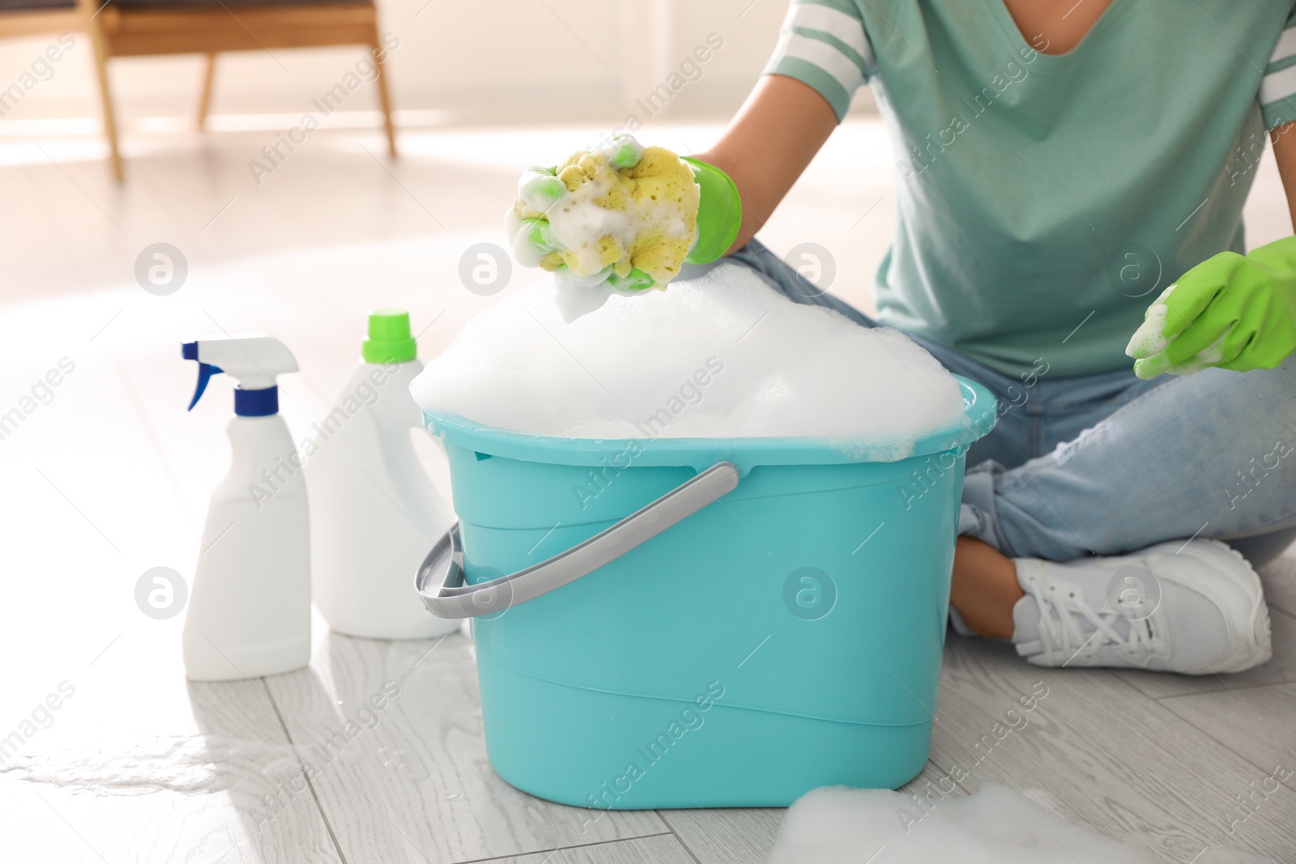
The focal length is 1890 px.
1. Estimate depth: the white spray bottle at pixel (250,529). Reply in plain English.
The range from the camera to the white spray bottle at pixel (250,529) is 1.43 meters.
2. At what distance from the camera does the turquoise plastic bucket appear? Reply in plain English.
Along the camera's viewing axis, the turquoise plastic bucket is 1.22 meters out.
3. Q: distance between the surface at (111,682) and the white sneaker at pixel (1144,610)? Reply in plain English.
The surface at (111,682) and the white sneaker at pixel (1144,610) sit about 0.79 meters from each other.
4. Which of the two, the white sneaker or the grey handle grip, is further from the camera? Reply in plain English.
Between the white sneaker and the grey handle grip, the more distant from the lens is the white sneaker.
